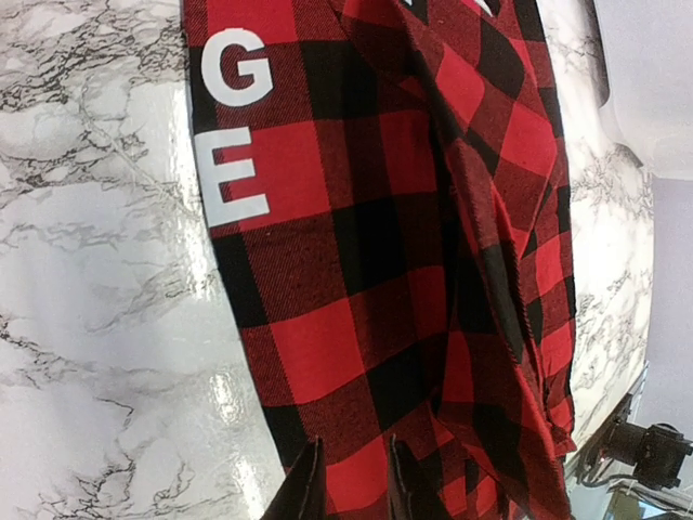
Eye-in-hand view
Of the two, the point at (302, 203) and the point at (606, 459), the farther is the point at (606, 459).
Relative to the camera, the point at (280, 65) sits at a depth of 133 mm.
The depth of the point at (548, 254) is 249 mm.
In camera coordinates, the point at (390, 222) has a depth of 169 mm.
